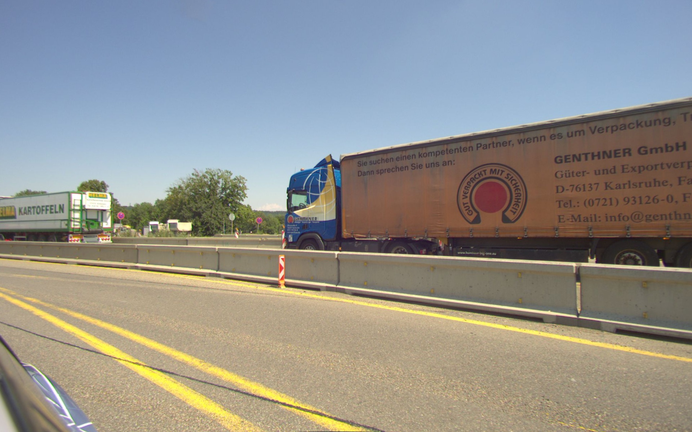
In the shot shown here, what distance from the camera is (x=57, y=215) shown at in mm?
21940

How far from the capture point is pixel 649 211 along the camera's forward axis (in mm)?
7917

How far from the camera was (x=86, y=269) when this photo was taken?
39.4ft

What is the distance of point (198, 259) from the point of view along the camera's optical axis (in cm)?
1001

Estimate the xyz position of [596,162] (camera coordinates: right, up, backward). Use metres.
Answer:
(6.03, 1.20, -8.48)

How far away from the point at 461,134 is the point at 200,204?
70647mm

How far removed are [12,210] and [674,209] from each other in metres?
34.4

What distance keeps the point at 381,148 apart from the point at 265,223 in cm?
3757

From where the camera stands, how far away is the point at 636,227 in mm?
7988

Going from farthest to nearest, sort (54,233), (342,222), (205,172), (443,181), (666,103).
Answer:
(205,172) → (54,233) → (342,222) → (443,181) → (666,103)

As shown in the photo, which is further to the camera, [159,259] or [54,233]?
[54,233]

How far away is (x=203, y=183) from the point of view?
7954 centimetres

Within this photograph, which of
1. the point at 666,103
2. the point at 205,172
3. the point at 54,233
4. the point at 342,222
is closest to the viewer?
the point at 666,103

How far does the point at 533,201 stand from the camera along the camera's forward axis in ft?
30.3

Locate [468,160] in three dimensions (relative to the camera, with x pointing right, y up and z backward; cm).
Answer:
(364, 151, -1026)

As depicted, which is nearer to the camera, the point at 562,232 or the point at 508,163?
the point at 562,232

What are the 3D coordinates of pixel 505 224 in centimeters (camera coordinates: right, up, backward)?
(440, -25, -958)

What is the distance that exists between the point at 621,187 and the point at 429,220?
464 cm

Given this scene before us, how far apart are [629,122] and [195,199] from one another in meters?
73.8

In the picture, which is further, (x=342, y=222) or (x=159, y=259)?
(x=342, y=222)

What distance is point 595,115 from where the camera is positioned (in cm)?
853

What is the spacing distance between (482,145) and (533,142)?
1264 millimetres

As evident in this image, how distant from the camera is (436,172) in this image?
10.8m
